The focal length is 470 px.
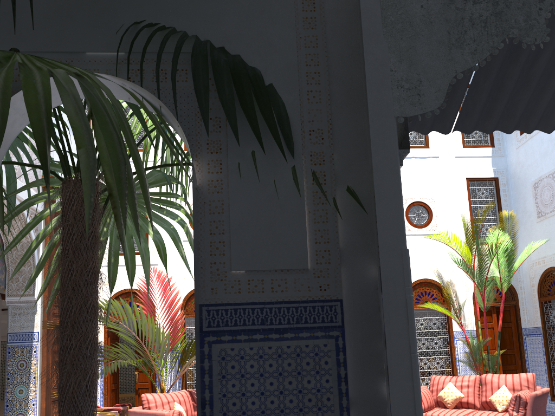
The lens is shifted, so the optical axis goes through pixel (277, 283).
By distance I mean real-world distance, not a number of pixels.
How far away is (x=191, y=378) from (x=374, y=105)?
721 centimetres

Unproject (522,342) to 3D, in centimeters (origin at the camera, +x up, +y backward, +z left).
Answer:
(-80, -638, -329)

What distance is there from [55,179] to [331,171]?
156 cm

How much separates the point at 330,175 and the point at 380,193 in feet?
1.11

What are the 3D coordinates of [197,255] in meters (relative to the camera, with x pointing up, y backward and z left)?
(0.09, -1.54, 0.26)

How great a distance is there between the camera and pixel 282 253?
158cm

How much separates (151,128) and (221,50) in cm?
190

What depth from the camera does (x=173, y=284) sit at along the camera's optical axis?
18.1ft

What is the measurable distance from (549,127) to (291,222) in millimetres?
1764

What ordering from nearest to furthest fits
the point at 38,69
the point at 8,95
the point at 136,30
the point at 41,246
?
1. the point at 8,95
2. the point at 38,69
3. the point at 136,30
4. the point at 41,246

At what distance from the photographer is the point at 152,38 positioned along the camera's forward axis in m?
1.58

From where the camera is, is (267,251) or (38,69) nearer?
(38,69)

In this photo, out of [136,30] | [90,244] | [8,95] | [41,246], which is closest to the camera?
[8,95]

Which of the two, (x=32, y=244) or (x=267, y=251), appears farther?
(x=32, y=244)

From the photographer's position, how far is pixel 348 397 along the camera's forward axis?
1534 mm

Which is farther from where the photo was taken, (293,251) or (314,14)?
(314,14)

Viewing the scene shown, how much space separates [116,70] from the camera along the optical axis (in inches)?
64.0

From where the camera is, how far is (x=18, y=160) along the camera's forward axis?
2521mm

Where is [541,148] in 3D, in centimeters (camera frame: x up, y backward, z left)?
(170, -600, -333)

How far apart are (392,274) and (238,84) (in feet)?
2.71

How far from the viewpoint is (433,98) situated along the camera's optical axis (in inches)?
54.9

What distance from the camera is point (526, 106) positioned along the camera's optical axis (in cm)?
241

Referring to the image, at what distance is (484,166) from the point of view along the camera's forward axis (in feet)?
22.0
